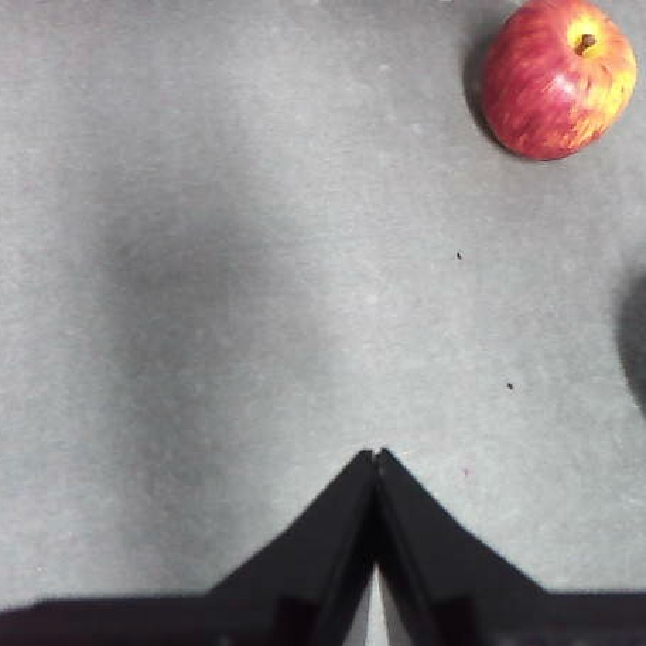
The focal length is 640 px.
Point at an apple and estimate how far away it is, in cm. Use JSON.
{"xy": [559, 69], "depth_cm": 30.6}
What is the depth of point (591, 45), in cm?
30.9
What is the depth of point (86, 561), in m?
0.26
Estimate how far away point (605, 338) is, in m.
0.34
